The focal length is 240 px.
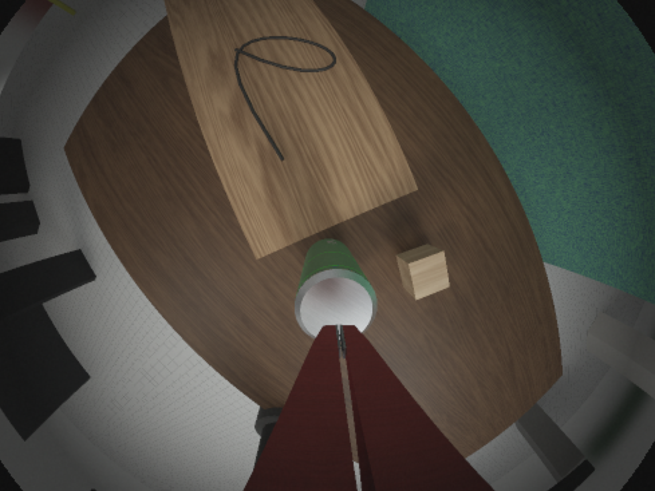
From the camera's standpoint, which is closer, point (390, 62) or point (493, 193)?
point (390, 62)

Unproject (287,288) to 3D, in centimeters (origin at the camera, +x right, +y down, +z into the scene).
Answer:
(-4.8, 5.1, 28.0)

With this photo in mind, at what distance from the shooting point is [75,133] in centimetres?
22.1

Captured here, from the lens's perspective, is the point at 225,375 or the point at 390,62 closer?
the point at 390,62

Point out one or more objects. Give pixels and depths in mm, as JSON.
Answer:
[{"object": "cube", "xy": [423, 270], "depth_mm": 237}, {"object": "can", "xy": [334, 290], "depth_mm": 141}]

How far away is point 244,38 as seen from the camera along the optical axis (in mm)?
219

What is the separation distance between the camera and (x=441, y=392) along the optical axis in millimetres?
323

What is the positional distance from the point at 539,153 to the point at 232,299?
0.806 meters

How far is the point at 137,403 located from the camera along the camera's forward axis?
1.059 metres

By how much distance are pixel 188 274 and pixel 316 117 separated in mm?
251

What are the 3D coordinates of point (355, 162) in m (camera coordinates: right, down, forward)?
(0.032, -0.093, 0.256)

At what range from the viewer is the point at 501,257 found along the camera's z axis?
28.4cm

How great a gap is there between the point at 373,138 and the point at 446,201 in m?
0.118

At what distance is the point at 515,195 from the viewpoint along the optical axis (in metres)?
0.269

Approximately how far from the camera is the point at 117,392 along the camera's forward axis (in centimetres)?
104.6

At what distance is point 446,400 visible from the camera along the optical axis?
328 millimetres

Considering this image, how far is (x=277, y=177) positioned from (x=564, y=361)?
2.519m

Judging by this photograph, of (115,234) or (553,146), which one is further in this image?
(553,146)
